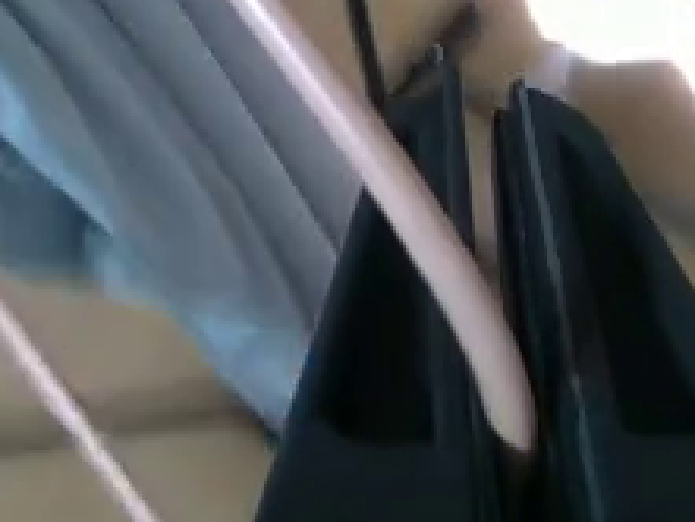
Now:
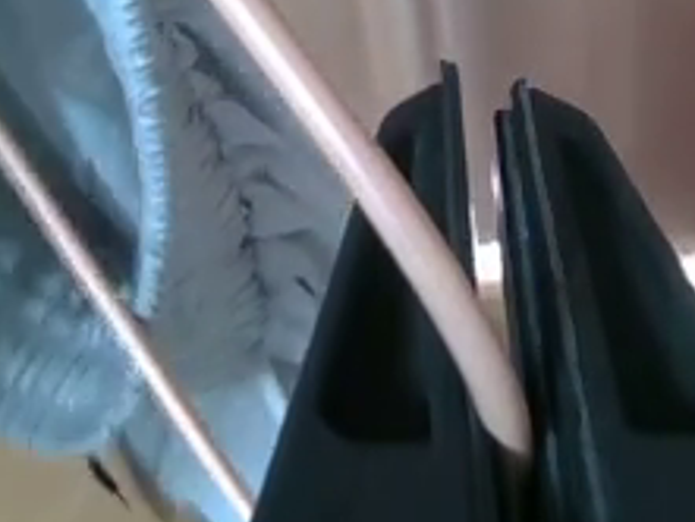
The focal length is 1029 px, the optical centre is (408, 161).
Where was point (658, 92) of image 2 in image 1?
out of view
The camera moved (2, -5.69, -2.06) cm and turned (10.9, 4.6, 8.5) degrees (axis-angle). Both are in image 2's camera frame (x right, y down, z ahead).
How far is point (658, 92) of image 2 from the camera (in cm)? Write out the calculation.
In image 1: out of view, so can't triangulate
Estimated depth ≈ 91.2 cm
